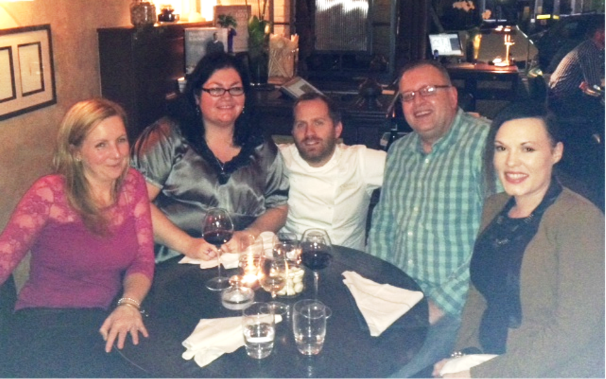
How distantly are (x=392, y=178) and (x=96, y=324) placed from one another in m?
1.15

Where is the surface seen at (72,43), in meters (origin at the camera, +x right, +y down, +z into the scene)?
(-1.13, -0.72, 3.00)

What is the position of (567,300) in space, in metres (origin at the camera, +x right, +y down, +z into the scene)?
(0.55, 0.23, 1.26)

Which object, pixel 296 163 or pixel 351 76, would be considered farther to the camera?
pixel 351 76

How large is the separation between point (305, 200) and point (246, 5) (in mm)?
2546

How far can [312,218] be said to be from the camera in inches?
97.6

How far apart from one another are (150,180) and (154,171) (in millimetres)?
37

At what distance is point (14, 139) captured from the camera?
103 inches

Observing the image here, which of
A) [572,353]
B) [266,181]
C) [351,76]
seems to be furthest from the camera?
[351,76]

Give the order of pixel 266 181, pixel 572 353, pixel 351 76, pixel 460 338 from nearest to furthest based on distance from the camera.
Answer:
pixel 572 353 → pixel 460 338 → pixel 266 181 → pixel 351 76

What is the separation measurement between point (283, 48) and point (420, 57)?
2094mm

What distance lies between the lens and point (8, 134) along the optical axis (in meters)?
2.56

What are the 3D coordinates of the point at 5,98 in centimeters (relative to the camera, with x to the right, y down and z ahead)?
(-121, -37, 249)

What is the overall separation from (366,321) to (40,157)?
1.93 meters

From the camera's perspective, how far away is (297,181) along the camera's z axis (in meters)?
2.49

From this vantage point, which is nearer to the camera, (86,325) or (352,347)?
(352,347)

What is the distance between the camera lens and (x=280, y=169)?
245cm

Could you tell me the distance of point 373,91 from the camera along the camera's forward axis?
3504 millimetres

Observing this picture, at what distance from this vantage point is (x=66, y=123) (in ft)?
6.44

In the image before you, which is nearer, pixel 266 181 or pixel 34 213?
pixel 34 213

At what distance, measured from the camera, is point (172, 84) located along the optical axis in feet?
12.4

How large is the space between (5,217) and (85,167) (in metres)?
0.89

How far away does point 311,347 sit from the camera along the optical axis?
141 cm
